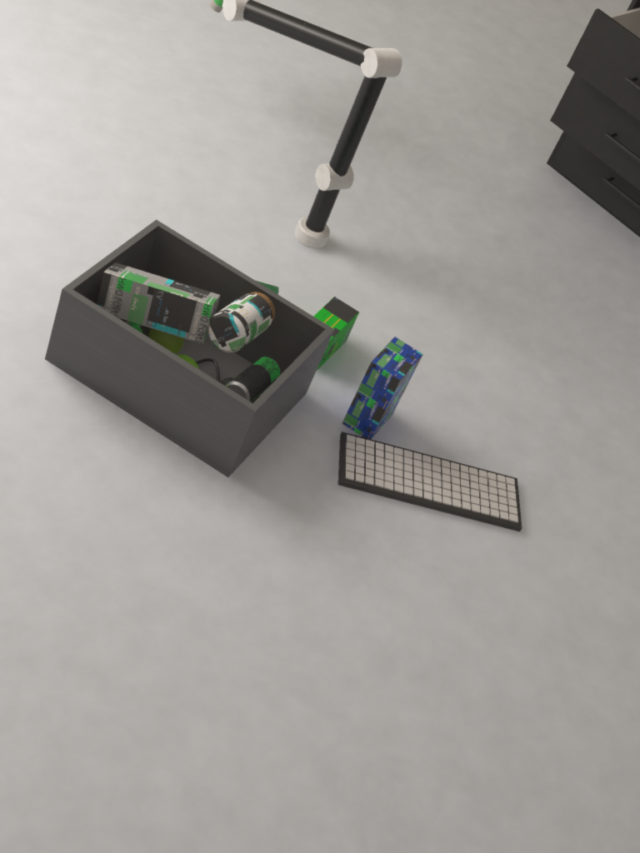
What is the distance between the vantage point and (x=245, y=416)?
225.2 centimetres

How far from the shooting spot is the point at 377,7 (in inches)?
150.24

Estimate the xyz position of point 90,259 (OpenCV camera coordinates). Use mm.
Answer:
(-453, -330, 2639)

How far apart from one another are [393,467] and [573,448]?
44.5 centimetres

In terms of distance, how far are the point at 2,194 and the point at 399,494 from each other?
1.016 metres

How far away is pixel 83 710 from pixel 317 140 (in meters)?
1.723

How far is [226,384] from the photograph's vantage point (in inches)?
96.74

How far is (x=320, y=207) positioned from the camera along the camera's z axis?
111.96 inches

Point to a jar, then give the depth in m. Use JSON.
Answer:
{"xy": [241, 321], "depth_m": 2.327}

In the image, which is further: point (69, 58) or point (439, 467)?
point (69, 58)

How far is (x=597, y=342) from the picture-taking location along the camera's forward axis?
9.843 feet

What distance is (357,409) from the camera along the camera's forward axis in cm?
250.4

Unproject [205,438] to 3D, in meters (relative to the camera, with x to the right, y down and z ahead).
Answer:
(-0.199, 0.021, 2.323)

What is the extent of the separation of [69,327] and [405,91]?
60.53 inches

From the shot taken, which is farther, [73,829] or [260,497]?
[260,497]

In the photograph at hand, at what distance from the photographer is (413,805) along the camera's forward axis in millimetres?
2001

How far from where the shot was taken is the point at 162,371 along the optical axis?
2.285 metres

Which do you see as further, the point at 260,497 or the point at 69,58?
the point at 69,58

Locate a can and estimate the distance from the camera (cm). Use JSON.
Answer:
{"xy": [255, 379], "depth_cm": 240.1}
